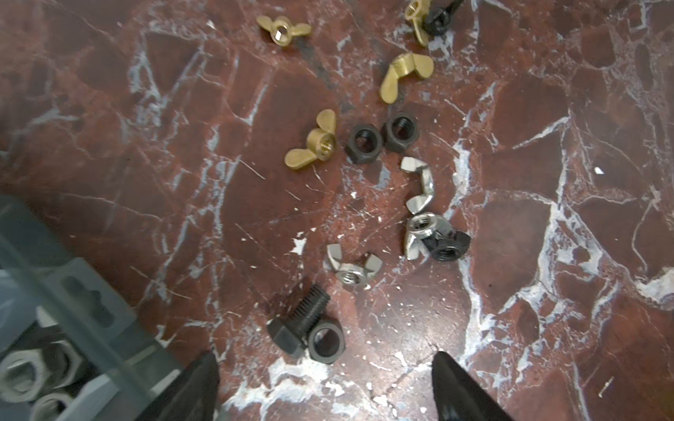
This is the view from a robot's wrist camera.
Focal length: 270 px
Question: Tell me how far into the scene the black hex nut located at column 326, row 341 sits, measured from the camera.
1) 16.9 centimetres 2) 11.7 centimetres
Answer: 1

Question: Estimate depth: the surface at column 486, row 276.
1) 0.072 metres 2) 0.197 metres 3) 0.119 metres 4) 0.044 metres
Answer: 2

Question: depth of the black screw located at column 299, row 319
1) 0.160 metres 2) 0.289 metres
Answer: 1

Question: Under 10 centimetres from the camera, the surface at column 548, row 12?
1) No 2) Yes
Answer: 1

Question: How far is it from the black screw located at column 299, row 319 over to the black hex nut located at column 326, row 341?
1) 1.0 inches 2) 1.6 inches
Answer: 1

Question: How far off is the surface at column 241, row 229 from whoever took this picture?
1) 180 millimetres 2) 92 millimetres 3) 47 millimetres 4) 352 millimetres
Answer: 1

